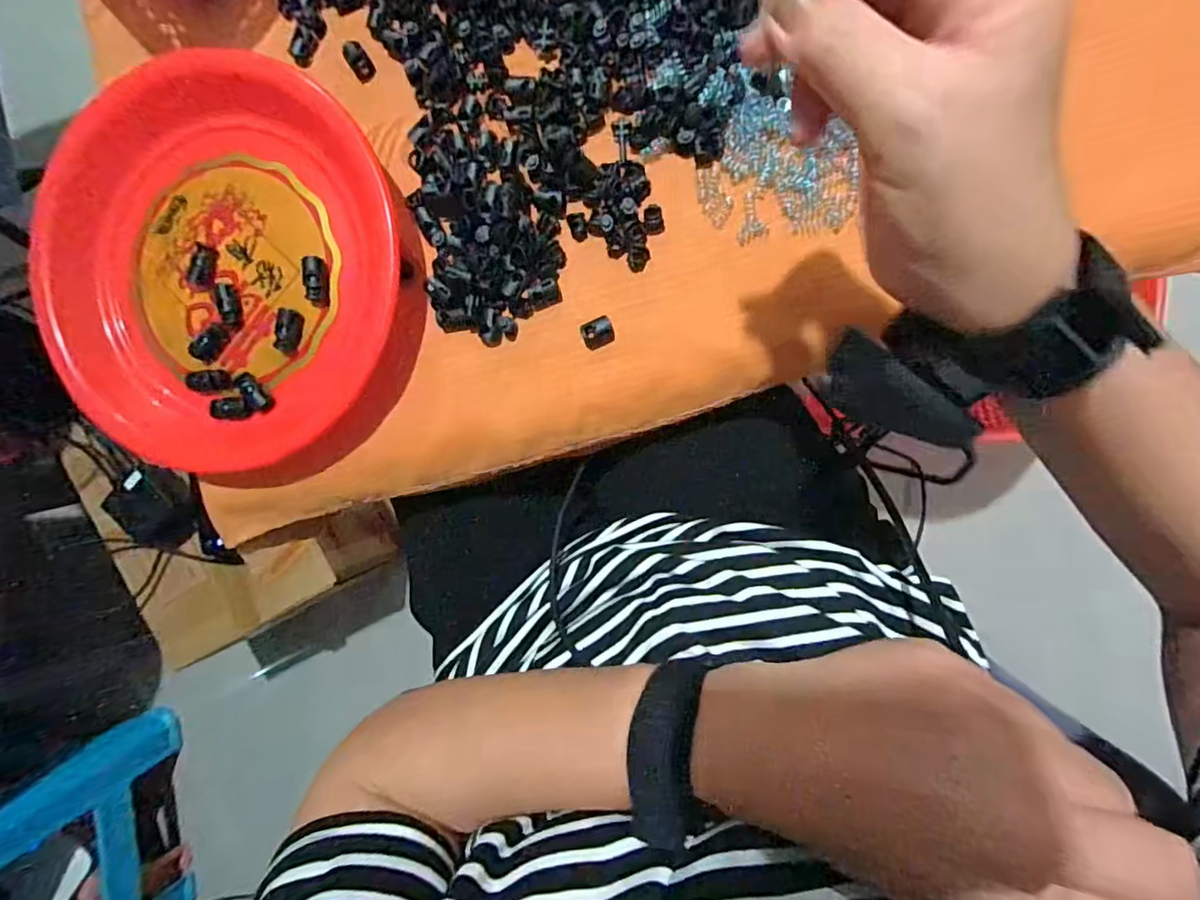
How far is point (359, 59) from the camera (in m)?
0.385
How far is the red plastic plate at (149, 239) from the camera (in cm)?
38.3
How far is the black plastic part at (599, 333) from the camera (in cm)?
36.4
